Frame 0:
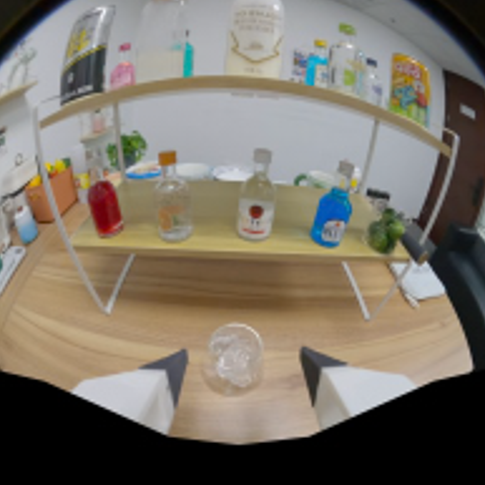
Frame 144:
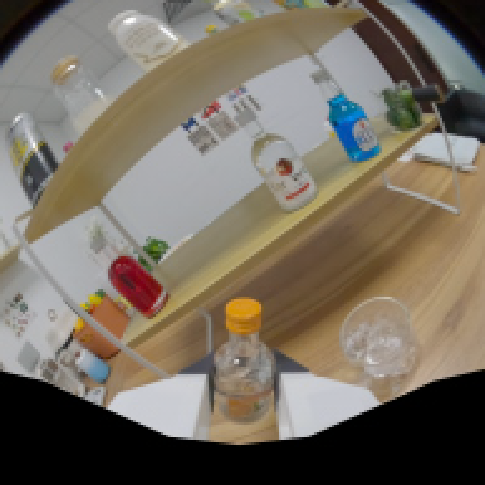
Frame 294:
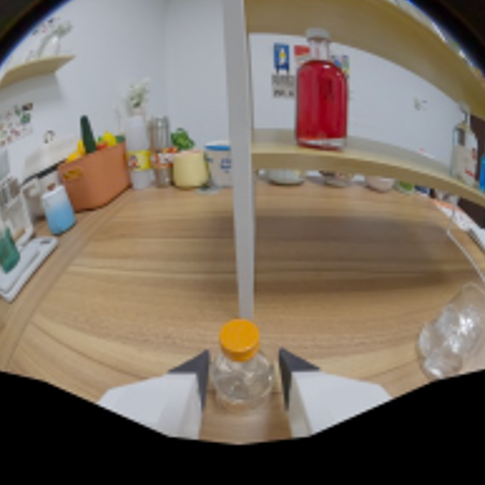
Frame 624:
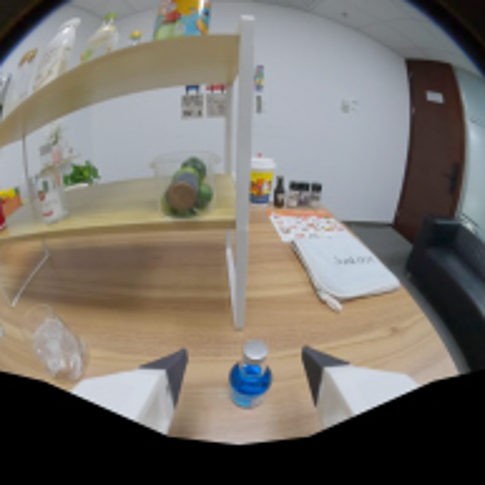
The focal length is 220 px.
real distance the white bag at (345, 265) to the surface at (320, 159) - 194 centimetres
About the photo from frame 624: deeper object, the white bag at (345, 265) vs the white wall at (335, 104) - the white wall
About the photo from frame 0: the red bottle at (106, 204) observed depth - 22 centimetres
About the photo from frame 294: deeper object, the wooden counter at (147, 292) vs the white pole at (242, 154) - the wooden counter
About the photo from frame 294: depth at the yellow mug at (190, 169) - 52 centimetres
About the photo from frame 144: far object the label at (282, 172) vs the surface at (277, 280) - the surface at (277, 280)
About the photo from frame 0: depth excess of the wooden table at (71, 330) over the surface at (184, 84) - 15 centimetres
